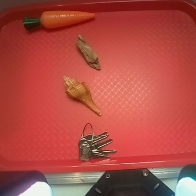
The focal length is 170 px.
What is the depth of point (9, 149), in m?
0.290
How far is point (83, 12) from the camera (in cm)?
31.1
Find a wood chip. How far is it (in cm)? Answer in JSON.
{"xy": [88, 52], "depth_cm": 28.7}
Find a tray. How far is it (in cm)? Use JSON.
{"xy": [157, 84], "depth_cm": 29.6}
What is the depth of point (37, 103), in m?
0.297
